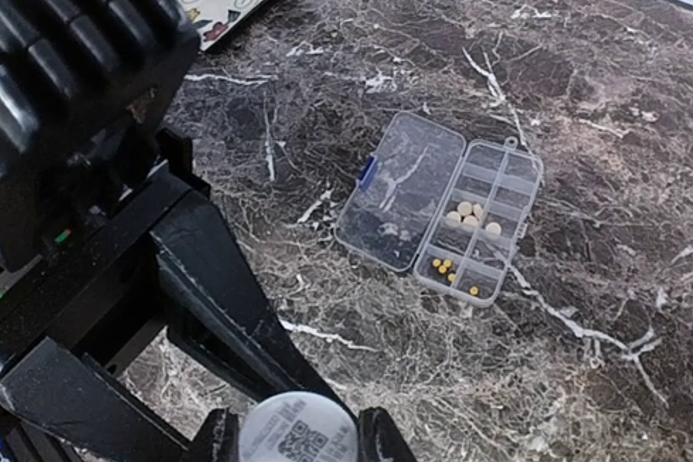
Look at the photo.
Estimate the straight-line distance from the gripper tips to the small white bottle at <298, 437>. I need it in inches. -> approx. 0.2 in
